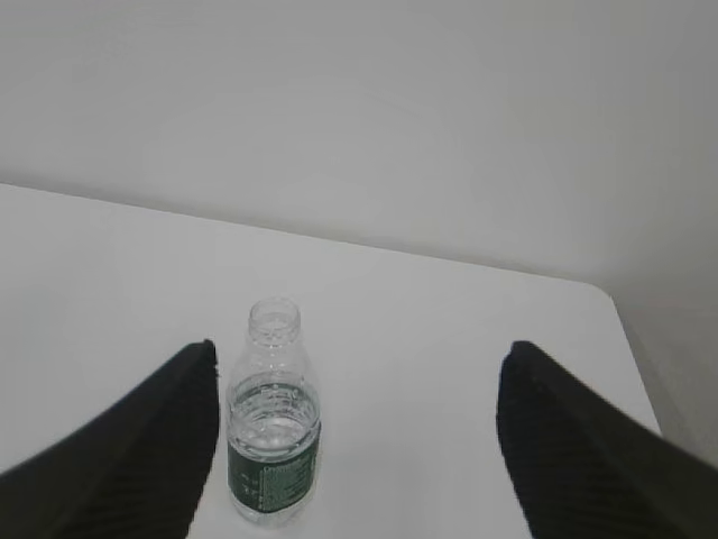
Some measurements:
Which is at less depth: pixel x=614, y=502 or the white worktop at x=449, y=372? Use a full sentence.
Answer: Between pixel x=614, y=502 and the white worktop at x=449, y=372, the one that comes first in depth is pixel x=614, y=502.
Quick one: depth of the pale wall at x=359, y=112? Use a full sentence.
Answer: Judging by eye, the pale wall at x=359, y=112 is 0.588 metres from the camera.
need distance the white worktop at x=449, y=372 to the pale wall at x=359, y=112
Use a full sentence.
Answer: The distance from the white worktop at x=449, y=372 to the pale wall at x=359, y=112 is 0.283 metres.
How far does pixel x=101, y=291 sit from pixel x=500, y=27? Use a full sentence.
Answer: As the crow flies, pixel x=500, y=27 to pixel x=101, y=291 is 0.464 metres.
What's the z-distance of pixel x=17, y=30 from the camera? Use a full sentence.
Answer: From where the picture was taken, pixel x=17, y=30 is about 0.588 metres away.
